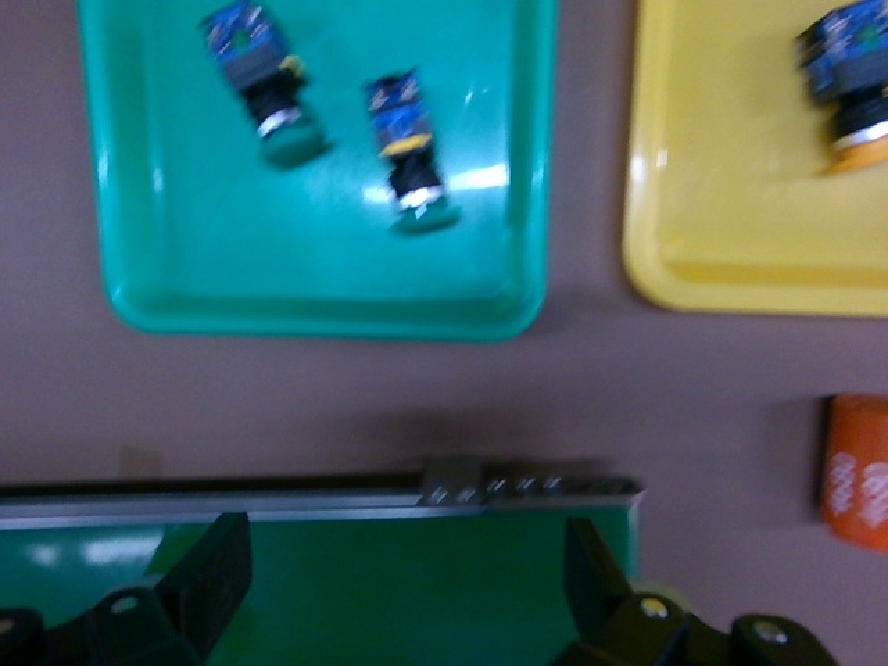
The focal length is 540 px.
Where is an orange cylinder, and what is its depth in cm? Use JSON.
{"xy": [858, 468], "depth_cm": 30.0}
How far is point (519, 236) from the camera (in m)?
0.307
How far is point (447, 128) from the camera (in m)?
0.307
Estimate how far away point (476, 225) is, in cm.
31.6
